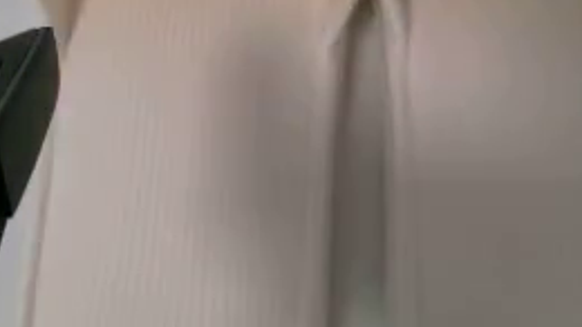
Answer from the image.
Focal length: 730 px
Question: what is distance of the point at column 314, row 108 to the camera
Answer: Roughly 233 millimeters.

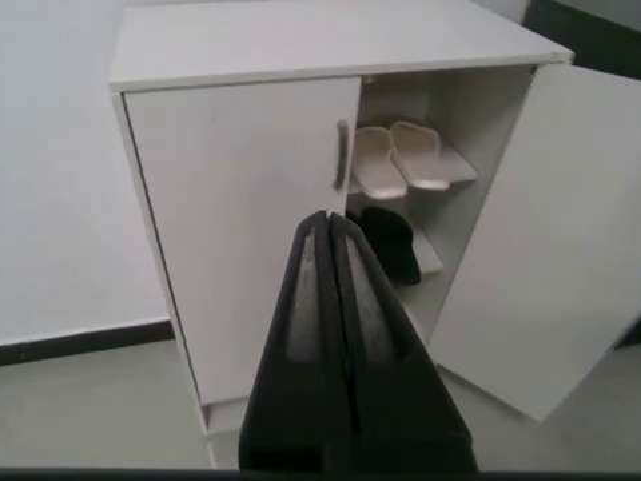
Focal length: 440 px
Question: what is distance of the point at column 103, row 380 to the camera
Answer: Roughly 1040 millimeters.

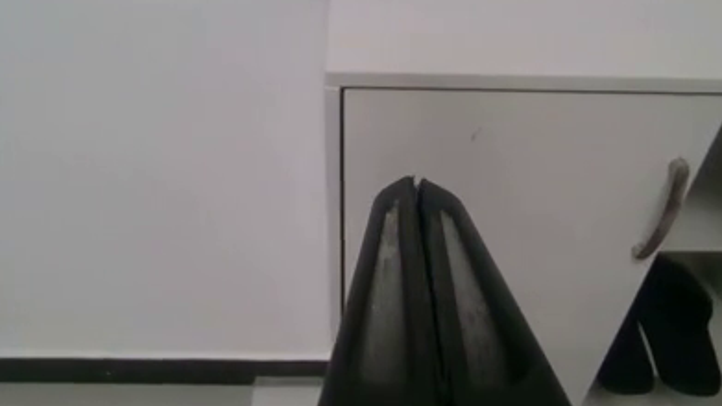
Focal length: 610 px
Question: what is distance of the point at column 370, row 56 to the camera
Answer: Roughly 385 millimeters.

